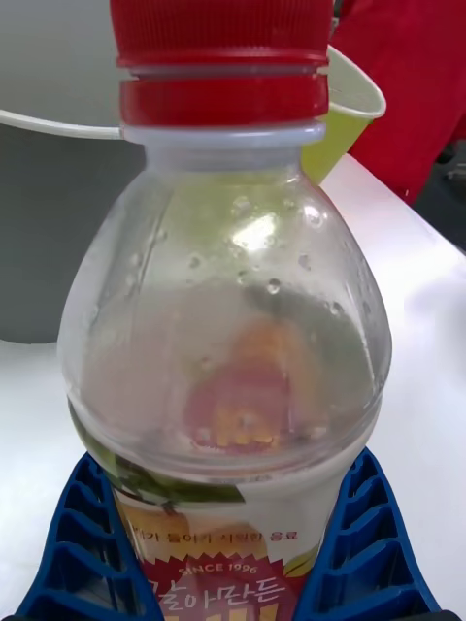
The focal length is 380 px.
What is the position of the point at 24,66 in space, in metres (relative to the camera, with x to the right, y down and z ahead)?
(-0.168, -0.200, 0.307)

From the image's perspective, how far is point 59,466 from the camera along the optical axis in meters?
0.293

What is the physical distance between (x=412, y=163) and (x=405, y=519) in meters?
0.708

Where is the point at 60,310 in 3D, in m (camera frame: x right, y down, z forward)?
(-0.137, -0.001, 0.305)

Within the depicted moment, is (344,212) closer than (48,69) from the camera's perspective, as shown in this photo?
No

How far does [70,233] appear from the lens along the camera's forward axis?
23.6cm

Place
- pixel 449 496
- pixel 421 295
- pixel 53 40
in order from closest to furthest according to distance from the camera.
pixel 53 40, pixel 449 496, pixel 421 295

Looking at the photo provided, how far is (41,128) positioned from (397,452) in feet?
1.435

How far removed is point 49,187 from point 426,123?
2.607 ft

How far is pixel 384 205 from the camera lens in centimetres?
77.9

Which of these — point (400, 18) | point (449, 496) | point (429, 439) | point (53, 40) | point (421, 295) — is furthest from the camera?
point (400, 18)

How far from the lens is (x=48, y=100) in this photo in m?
0.329

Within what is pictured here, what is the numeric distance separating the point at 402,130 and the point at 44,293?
0.786 m

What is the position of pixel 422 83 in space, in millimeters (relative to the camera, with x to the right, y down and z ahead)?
(365, -437, 721)

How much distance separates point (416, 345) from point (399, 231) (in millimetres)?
285

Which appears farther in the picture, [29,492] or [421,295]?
[421,295]

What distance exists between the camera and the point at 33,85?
318 mm

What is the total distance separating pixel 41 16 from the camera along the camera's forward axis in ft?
0.955

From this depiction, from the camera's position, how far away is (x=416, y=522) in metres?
0.377

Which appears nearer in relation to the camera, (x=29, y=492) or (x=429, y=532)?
(x=29, y=492)

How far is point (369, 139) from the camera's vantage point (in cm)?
81.8

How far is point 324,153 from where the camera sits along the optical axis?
380mm

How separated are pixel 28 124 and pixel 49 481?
246 mm
